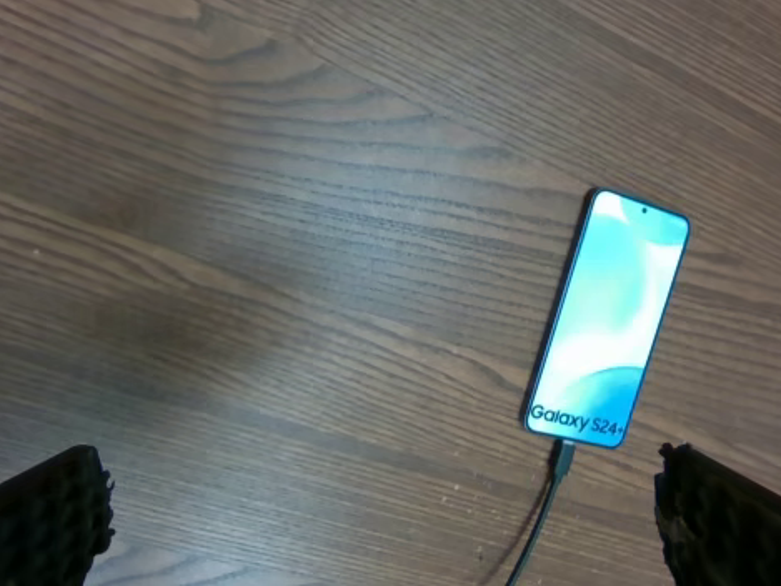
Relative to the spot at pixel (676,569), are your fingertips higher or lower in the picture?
Higher

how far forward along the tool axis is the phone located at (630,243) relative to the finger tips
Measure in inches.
9.6 in

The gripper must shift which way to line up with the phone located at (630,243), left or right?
Right

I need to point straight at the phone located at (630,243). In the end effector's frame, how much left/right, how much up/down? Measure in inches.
Right by 6.5 in; down by 2.0 in

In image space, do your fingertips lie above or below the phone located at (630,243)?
Below

